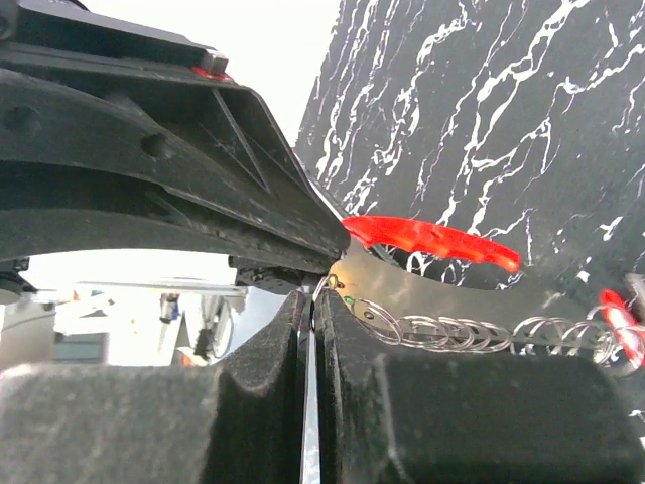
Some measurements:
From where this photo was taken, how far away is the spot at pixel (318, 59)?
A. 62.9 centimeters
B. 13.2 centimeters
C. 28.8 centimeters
A
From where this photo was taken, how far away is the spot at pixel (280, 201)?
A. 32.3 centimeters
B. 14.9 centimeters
B
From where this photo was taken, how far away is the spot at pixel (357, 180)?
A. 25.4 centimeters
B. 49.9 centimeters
B
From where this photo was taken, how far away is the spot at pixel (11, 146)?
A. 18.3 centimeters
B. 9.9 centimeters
B
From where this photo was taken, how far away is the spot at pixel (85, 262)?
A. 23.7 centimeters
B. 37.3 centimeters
B
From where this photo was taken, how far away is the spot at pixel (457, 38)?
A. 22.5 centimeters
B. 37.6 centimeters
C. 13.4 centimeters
B
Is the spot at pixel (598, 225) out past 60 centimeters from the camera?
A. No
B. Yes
A
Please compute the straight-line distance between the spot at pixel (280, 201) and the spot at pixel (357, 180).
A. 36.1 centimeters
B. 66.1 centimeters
A
